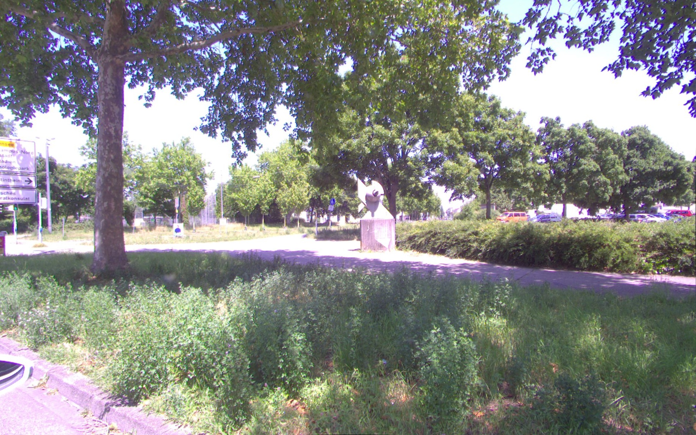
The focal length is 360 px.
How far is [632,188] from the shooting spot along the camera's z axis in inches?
1349

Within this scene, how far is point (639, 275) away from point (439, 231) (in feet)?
21.0

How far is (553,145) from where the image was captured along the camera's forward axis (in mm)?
30847

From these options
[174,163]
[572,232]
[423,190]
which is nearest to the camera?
[572,232]

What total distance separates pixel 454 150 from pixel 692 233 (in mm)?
14522

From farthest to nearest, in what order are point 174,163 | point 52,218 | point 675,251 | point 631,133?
point 174,163
point 52,218
point 631,133
point 675,251

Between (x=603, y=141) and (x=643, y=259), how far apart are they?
24.2 meters

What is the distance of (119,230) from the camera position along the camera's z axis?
8429 millimetres

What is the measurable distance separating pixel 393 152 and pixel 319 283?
20.4 meters

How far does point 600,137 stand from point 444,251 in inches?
960

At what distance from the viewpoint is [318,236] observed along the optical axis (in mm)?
26063

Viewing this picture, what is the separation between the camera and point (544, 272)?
954 cm

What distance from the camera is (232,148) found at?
1326 centimetres

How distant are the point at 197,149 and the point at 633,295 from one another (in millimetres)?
59515

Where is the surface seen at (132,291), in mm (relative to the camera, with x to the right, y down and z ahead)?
(-3439, 1029, 5665)

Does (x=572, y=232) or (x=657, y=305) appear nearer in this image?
(x=657, y=305)

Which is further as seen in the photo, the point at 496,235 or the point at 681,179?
the point at 681,179

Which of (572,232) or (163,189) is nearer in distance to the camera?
(572,232)

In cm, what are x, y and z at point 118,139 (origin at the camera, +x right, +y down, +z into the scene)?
(-540, -191, 837)

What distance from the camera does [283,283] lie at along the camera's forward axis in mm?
6990

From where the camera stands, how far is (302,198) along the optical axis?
44.7m

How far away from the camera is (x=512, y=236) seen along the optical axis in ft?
36.1

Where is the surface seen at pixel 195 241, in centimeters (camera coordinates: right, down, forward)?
(-1069, 115, 2479)
